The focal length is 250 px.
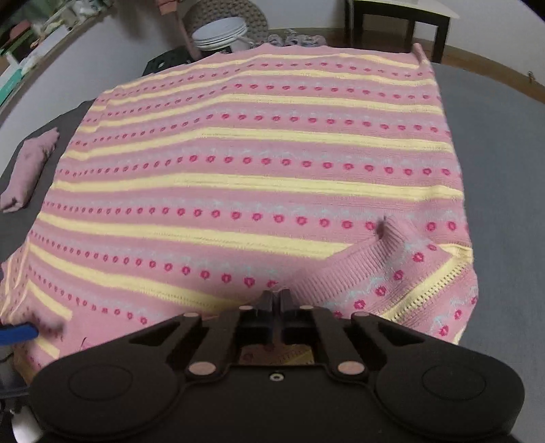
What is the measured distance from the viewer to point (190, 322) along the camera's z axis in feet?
0.266

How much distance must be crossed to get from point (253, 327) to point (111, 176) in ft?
0.856

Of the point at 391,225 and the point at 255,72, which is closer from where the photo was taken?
the point at 391,225

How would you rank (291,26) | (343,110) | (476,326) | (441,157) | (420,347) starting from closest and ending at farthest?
(420,347) → (476,326) → (441,157) → (343,110) → (291,26)

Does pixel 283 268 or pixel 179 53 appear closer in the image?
pixel 283 268

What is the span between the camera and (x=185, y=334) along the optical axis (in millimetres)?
73

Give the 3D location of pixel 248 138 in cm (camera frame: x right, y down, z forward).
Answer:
(-2.7, -9.2, 22.4)

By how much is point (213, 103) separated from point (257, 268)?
0.640 ft

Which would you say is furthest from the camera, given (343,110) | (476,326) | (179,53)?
(179,53)

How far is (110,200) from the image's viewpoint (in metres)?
0.231

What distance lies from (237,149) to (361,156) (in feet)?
0.364

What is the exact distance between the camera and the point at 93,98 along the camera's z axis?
0.718 meters

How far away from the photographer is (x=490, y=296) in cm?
14.7

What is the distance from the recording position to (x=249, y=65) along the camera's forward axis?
0.890 ft

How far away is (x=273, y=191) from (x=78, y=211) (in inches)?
9.45

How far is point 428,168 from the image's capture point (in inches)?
7.21

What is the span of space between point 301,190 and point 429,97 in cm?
18.4

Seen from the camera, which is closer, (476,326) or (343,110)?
(476,326)

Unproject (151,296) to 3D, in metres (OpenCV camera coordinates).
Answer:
(-0.104, 0.051, 0.188)

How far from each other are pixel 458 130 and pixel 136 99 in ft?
1.403

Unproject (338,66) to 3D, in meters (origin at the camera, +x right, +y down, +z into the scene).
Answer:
(0.076, -0.205, 0.250)

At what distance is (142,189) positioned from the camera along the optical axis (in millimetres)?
226

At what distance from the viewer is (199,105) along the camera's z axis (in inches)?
10.10
